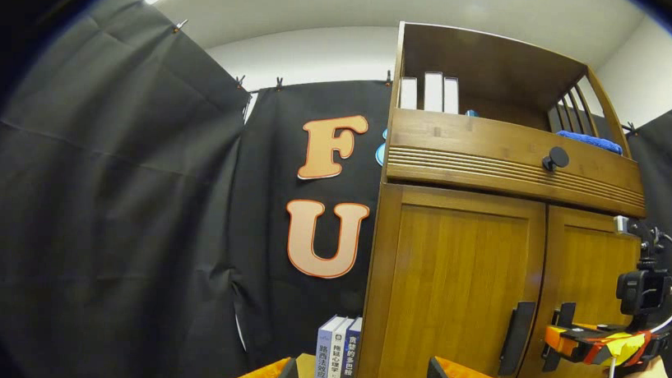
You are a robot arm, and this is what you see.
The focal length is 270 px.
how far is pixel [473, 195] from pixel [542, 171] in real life 14.1 centimeters
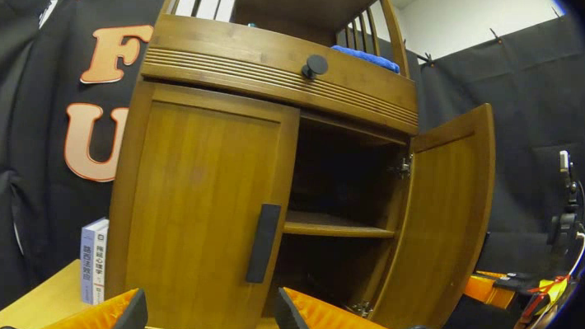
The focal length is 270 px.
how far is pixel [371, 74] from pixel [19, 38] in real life 118.6 centimeters
